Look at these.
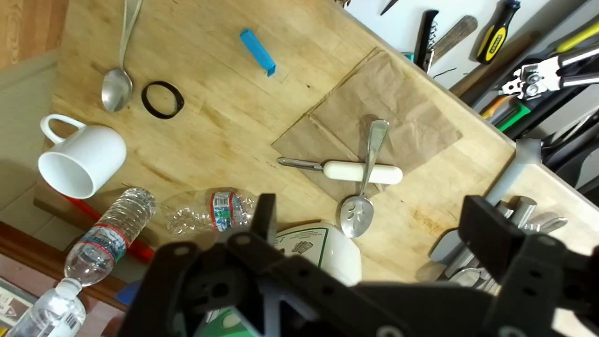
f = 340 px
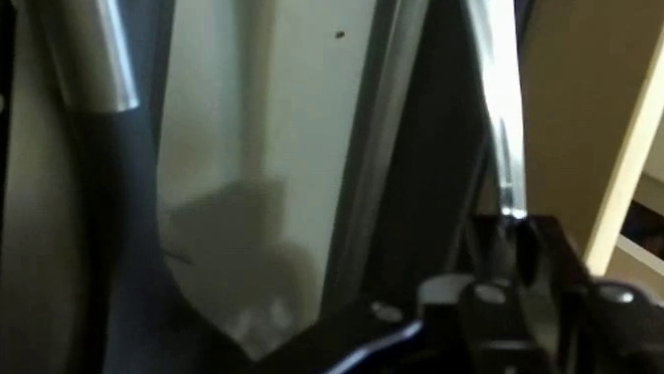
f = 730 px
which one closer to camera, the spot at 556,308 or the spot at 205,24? spot at 556,308
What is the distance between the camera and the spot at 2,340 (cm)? 22.1
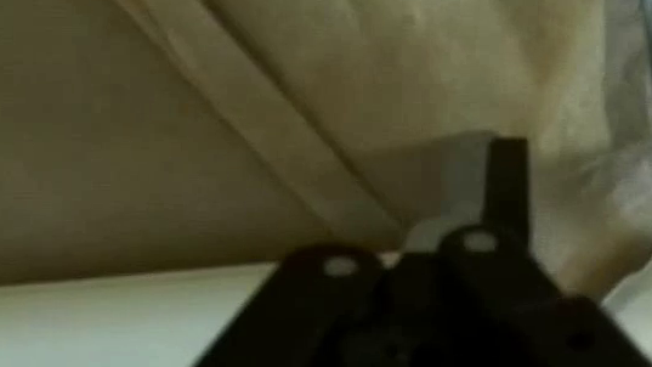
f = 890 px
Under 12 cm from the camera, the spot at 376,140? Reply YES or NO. NO
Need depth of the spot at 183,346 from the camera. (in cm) 16.1
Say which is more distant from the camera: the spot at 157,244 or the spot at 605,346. spot at 157,244
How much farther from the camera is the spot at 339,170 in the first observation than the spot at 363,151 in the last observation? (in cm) 33.0
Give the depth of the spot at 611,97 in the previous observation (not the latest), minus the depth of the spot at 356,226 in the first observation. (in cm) -34.9
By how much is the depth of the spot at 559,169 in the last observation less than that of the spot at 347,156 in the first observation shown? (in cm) 32.8
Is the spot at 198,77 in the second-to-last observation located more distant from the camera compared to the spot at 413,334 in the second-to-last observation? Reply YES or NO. YES
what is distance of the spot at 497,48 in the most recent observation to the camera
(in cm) 16.0
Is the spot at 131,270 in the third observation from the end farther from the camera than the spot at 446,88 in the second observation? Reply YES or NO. YES
